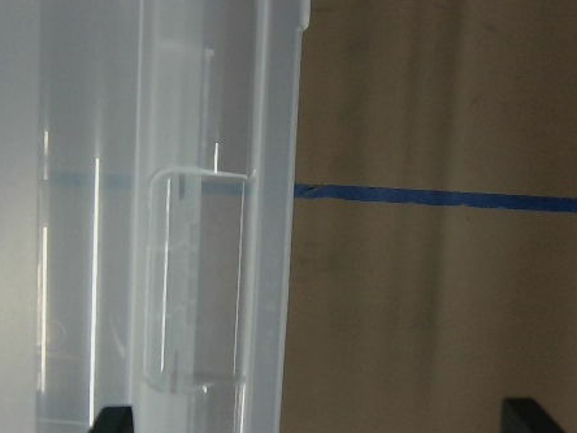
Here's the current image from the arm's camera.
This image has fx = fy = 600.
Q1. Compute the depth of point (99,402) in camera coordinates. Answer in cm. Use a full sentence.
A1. The depth of point (99,402) is 42.1 cm.

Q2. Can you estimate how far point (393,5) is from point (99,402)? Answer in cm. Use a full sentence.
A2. The 3D distance between point (99,402) and point (393,5) comes to 33.6 cm.

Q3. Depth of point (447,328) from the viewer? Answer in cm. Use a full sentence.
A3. The camera is separated from point (447,328) by 43.4 cm.

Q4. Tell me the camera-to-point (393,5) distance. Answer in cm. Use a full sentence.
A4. The depth of point (393,5) is 39.6 cm.

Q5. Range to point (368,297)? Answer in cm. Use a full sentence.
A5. The depth of point (368,297) is 42.8 cm.

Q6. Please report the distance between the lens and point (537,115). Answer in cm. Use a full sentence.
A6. Point (537,115) sits 41.2 cm from the camera.

